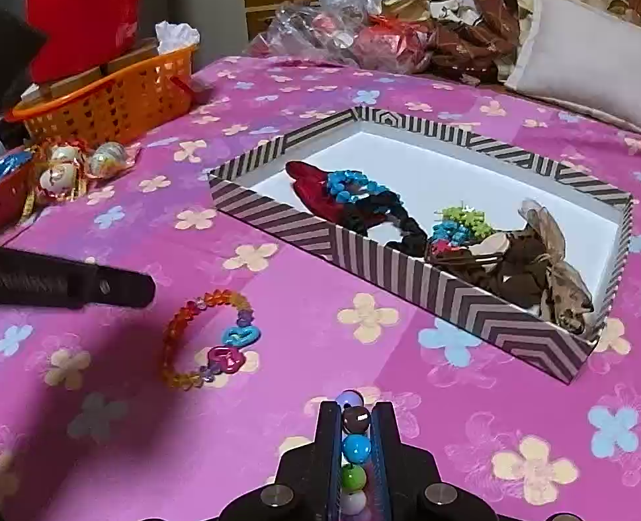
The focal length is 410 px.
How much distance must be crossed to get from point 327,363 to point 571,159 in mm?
427

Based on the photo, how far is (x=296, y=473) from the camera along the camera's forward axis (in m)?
0.08

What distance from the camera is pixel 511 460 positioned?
167 mm

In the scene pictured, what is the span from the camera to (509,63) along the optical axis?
82.3 centimetres

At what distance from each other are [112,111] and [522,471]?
25.23 inches

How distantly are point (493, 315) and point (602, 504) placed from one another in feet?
0.40

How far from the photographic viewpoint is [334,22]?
37.91 inches

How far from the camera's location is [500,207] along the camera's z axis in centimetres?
34.2

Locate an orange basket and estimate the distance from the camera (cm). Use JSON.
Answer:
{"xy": [111, 100], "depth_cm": 51.7}

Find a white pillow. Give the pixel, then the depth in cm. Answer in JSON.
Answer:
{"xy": [594, 61], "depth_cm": 70.2}

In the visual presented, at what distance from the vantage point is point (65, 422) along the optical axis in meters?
0.20

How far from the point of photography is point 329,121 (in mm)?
444

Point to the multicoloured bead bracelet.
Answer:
[354,464]

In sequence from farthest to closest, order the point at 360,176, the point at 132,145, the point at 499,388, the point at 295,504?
the point at 132,145
the point at 360,176
the point at 499,388
the point at 295,504

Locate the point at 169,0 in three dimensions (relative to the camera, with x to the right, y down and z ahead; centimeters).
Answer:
(-68.7, -119.0, 148.4)

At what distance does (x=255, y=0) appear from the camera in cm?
130.8

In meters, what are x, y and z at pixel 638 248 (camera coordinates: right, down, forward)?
(0.292, -0.022, 0.294)

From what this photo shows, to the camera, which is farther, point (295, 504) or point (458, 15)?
point (458, 15)

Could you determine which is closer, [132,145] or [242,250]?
[242,250]

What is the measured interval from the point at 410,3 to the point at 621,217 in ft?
3.01
